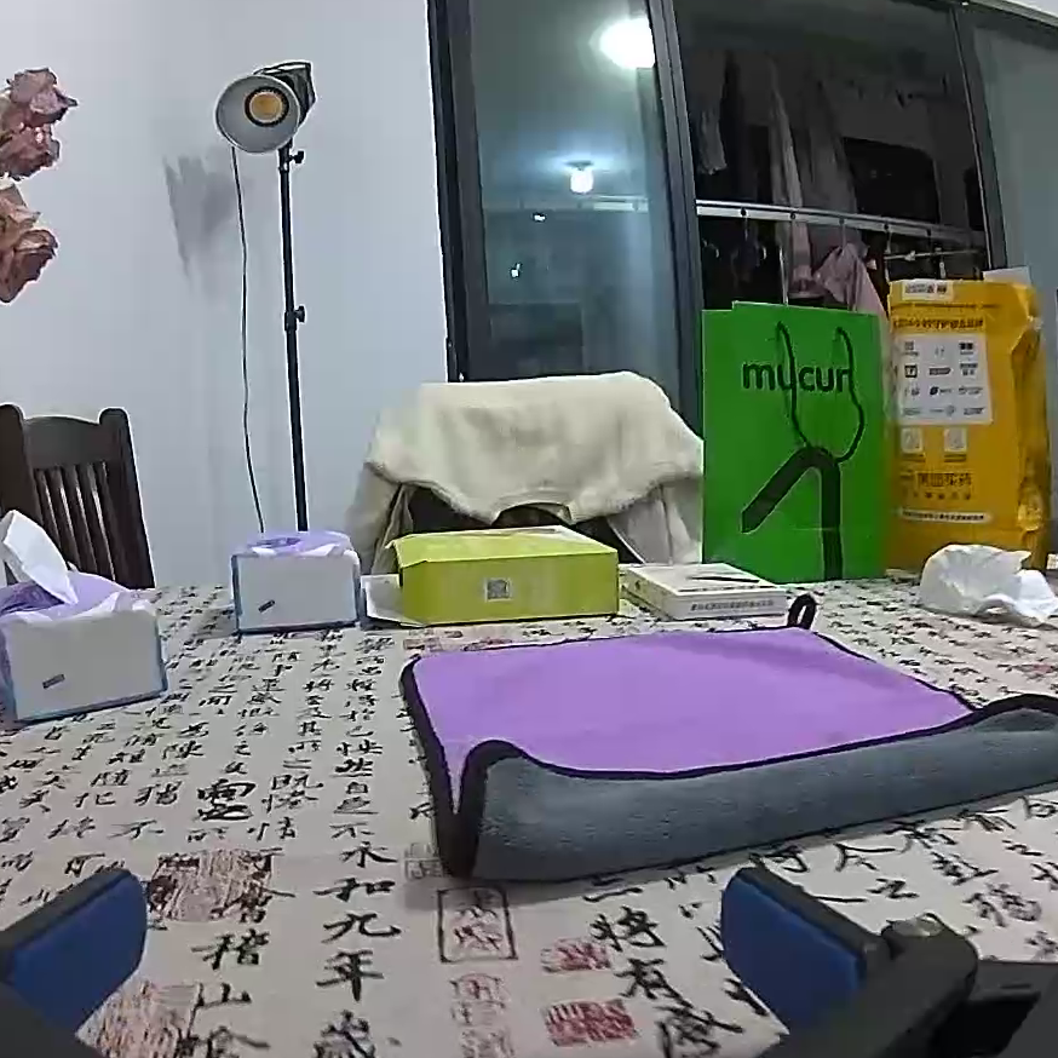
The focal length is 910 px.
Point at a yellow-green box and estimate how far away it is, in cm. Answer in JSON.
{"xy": [471, 575], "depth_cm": 70.0}
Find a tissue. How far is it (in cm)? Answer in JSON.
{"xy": [969, 581], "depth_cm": 65.5}
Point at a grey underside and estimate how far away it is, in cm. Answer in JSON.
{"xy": [545, 827], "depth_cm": 29.3}
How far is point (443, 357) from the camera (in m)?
2.17
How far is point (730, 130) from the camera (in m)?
2.88
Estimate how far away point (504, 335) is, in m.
2.30
